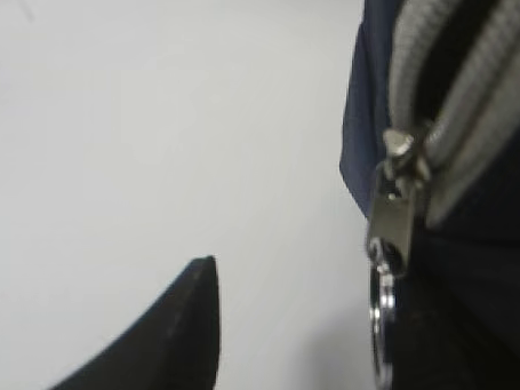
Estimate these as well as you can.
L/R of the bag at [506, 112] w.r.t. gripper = right
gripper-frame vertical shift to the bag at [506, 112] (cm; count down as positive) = -5.2
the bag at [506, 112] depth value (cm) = 6.9
